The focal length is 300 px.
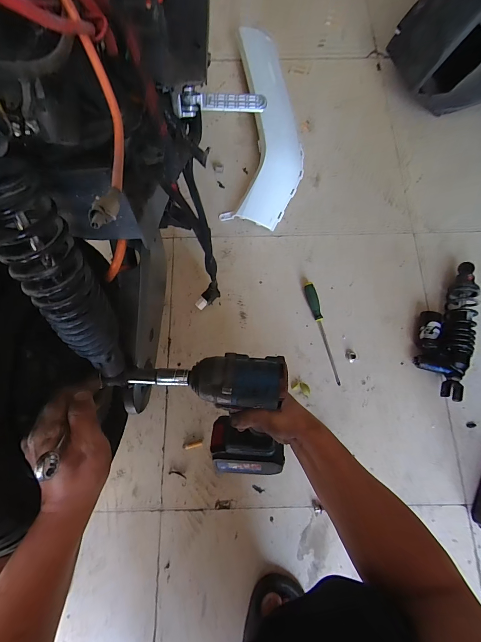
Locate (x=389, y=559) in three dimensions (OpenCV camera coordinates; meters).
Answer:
(0.170, 0.272, 0.338)

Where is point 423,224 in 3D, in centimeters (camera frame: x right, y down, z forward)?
(45.5, -24.1, 73.8)

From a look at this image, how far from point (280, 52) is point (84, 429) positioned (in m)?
1.12

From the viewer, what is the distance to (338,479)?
0.37 m

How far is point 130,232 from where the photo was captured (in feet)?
0.91

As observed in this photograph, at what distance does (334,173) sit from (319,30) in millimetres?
465

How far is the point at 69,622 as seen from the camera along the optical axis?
1.735ft

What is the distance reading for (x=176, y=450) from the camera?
1.984 feet

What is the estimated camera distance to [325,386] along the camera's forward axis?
0.64 metres

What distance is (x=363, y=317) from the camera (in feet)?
2.17

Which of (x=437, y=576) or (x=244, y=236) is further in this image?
(x=244, y=236)

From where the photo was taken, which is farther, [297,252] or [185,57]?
[297,252]

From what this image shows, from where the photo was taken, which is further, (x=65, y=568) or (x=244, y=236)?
(x=244, y=236)

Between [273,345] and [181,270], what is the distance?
10.92 inches

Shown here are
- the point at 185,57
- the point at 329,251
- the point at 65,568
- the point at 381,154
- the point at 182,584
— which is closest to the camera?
the point at 65,568

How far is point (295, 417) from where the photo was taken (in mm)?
384

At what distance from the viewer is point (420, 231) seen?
2.367ft

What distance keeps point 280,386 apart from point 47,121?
0.982 ft

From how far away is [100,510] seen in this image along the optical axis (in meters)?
0.58

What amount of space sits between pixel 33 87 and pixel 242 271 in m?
0.57

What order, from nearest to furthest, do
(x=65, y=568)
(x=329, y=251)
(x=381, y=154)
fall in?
1. (x=65, y=568)
2. (x=329, y=251)
3. (x=381, y=154)

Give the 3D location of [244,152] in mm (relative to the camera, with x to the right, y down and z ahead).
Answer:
(12, -444, 781)

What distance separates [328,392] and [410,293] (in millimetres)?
307
